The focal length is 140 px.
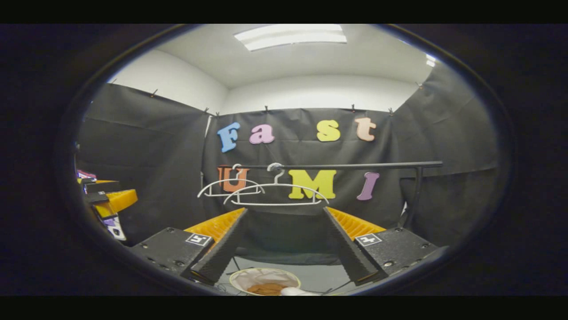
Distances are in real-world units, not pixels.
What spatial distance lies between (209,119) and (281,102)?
2.389 feet

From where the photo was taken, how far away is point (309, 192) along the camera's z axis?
3.377ft

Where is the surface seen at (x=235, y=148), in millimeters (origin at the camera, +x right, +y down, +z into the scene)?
(-404, -209, 1058)

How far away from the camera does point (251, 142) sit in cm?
107.9

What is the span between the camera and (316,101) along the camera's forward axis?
107.8cm

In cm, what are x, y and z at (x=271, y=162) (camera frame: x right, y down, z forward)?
(-10.0, -7.2, 107.8)

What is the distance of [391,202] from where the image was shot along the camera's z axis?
0.76m

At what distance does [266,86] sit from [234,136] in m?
0.87

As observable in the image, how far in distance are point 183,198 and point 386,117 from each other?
6.267 feet

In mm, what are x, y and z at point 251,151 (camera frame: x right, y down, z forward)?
(-271, -181, 1078)

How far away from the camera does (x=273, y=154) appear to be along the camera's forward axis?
1073mm

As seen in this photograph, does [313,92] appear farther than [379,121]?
Yes

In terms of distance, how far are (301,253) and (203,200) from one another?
41.46 inches

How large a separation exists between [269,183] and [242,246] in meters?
0.77

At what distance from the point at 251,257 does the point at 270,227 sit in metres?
0.47

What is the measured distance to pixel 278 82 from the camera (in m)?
1.24

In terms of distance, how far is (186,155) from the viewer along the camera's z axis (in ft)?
3.01

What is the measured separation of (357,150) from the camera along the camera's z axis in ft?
2.82

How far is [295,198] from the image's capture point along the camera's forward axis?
1054 millimetres
